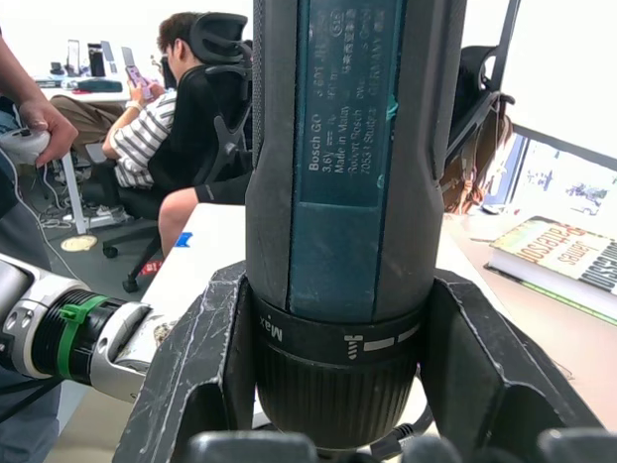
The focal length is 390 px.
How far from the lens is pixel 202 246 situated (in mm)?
511

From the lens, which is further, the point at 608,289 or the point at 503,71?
the point at 503,71

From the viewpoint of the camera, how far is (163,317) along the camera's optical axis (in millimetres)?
246

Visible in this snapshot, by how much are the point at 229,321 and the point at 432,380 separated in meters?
0.04

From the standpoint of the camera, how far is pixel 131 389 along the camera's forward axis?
218 millimetres

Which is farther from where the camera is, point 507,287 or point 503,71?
point 503,71

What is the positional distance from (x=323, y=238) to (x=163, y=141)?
1440 millimetres

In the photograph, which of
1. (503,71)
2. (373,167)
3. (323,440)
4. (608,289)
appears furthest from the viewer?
(503,71)

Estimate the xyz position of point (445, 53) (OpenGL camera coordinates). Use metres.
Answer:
(0.022, 0.028, -0.061)

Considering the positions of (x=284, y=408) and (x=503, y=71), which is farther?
(x=503, y=71)

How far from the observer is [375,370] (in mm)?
73

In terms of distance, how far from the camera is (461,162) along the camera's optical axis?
4.365ft

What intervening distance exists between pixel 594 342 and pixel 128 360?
0.42 m

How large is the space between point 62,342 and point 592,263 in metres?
0.54

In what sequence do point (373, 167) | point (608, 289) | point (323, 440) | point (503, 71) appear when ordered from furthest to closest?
point (503, 71) → point (608, 289) → point (323, 440) → point (373, 167)

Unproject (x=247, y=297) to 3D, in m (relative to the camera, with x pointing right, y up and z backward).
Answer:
(-0.011, -0.012, -0.072)

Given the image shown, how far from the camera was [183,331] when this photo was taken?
0.06 meters

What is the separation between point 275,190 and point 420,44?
1.24 inches

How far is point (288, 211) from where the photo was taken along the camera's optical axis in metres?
0.06

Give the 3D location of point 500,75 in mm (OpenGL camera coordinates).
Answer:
(622, 504, -1253)

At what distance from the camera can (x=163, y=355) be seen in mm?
61

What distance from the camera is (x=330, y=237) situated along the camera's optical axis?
0.06 meters

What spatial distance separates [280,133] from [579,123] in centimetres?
124.4
